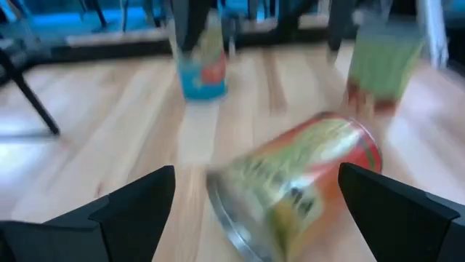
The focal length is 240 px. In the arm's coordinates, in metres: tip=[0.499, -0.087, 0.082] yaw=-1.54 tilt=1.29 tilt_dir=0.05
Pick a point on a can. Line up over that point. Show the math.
Can: pixel (275, 195)
Where the gripper would land: (257, 196)
Offset right in the image ≈ 0.009 m
Offset up in the image ≈ 0.000 m
Image right, in the arm's axes = (cos(yaw), sin(yaw)) = (cos(-1.54), sin(-1.54)) = (0.031, -1.000)
Image up, in the arm's axes = (-sin(yaw), cos(yaw)) = (1.000, 0.031)
Move = offset right × image right + offset up × image up = 0.009 × (0.031, -1.000) + 0.000 × (1.000, 0.031) = (0.000, -0.009) m
Goal = tip + move = (0.499, -0.087) + (0.000, -0.009) = (0.499, -0.096) m
Distance to move = √(0.000² + (-0.009)²) = 0.009 m
Already lined up (within 0.02 m)? 0.009 < 0.02, so yes
